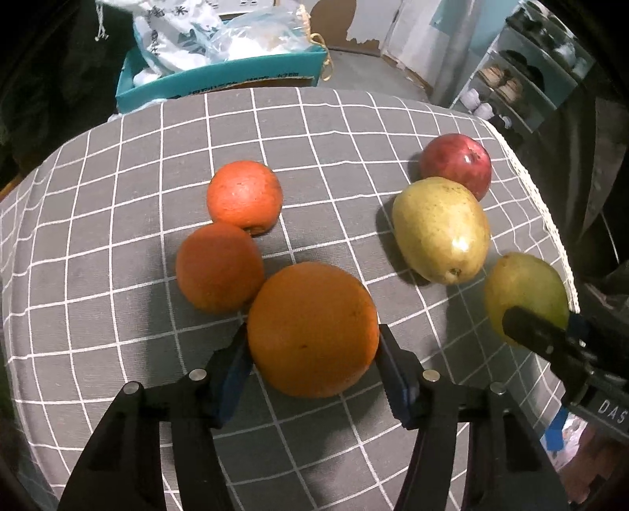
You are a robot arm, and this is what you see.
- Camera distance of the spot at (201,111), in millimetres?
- Maybe 155 mm.
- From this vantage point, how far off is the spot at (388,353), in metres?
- The depth is 0.089 m.
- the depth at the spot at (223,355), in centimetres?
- About 8.4 cm from the camera.
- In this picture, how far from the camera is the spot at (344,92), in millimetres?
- About 192 mm from the camera.
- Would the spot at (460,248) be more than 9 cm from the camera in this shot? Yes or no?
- yes
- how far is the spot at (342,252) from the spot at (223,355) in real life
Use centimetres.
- It's about 10.4 cm.
